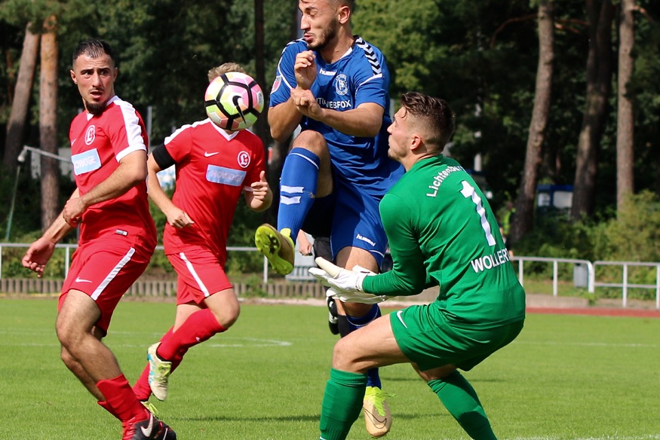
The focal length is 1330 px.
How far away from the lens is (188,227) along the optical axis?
9.32 m

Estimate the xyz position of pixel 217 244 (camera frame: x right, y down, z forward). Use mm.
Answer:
(-803, 175, 9532)

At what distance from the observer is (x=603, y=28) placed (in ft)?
148

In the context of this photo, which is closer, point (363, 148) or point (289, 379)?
point (363, 148)

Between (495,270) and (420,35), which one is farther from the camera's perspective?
(420,35)

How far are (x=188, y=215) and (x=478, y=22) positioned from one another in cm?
4004

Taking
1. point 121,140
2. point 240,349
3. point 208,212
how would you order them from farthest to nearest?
point 240,349 > point 208,212 > point 121,140

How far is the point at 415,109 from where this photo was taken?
6264 millimetres

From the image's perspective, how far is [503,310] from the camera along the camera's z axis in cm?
609

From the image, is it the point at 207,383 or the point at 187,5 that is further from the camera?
the point at 187,5

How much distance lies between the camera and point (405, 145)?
6.29 meters

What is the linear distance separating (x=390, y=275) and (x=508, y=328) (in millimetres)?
596

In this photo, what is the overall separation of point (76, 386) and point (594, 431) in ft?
14.9

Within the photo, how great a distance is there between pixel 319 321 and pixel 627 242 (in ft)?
52.1

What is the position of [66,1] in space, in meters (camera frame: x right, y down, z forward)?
(-7.59, -6.30, 38.43)

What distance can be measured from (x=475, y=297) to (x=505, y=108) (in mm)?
48015

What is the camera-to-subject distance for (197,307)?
984 cm

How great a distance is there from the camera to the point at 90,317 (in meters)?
7.15

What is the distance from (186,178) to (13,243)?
945 inches

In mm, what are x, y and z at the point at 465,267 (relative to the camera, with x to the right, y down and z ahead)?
(620, 220, 6091)

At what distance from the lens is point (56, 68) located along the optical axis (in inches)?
1559

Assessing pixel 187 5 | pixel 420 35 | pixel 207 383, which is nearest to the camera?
pixel 207 383

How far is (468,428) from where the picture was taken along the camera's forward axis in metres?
6.43
